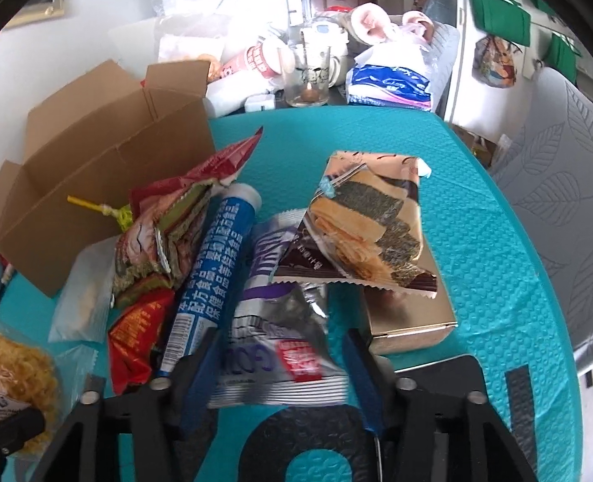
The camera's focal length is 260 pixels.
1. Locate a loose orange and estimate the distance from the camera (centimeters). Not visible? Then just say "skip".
skip
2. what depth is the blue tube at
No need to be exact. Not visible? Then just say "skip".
14 cm
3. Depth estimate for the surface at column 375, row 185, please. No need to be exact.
13 cm
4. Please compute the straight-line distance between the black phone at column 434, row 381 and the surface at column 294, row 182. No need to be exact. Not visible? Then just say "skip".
19 cm
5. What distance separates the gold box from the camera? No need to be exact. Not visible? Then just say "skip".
10 cm
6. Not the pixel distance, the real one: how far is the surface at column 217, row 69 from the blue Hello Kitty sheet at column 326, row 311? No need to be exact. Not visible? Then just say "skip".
skip
